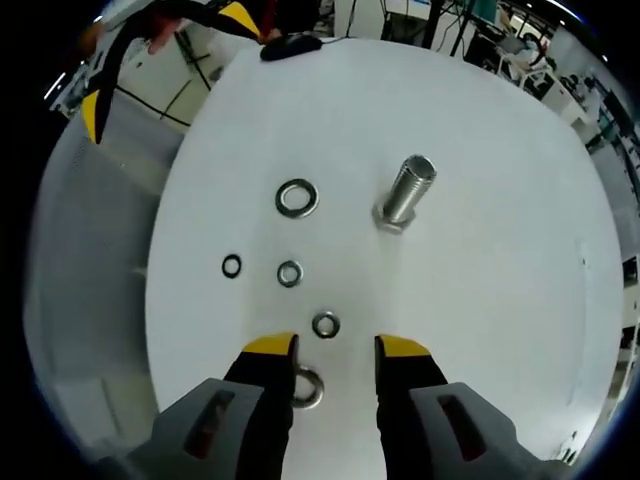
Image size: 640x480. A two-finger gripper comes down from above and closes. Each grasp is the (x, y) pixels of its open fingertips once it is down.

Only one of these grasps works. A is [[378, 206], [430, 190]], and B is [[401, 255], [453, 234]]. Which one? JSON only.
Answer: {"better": "A", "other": "misses"}

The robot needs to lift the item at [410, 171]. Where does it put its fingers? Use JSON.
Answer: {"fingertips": [[371, 177], [435, 215]]}

